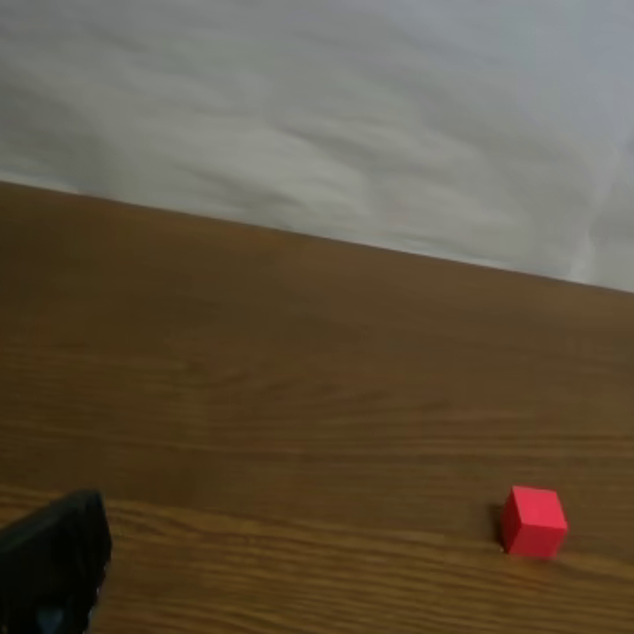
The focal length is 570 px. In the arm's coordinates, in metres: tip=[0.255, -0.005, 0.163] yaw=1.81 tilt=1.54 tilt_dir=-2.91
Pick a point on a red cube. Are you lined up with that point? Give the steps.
Red cube: pixel (534, 525)
Spot straight below the gripper: below the picture
Error right in the picture ≈ 0.105 m
Error up in the picture ≈ 0.151 m
Picture right, in the arm's axes = (cos(yaw), sin(yaw)) = (cos(1.81), sin(1.81)) = (-0.237, 0.972)
Picture up, in the arm's axes = (-sin(yaw), cos(yaw)) = (-0.972, -0.237)
Move = error right · picture right + error up · picture up = 0.105 · (-0.237, 0.972) + 0.151 · (-0.972, -0.237) = (-0.172, 0.066) m
Goal = tip + move = (0.255, -0.005) + (-0.172, 0.066) = (0.083, 0.061) m
Distance to move = √((-0.172)² + 0.066²) = 0.184 m
Lined up (within 0.02 m)? 0.184 ≥ 0.02, so no
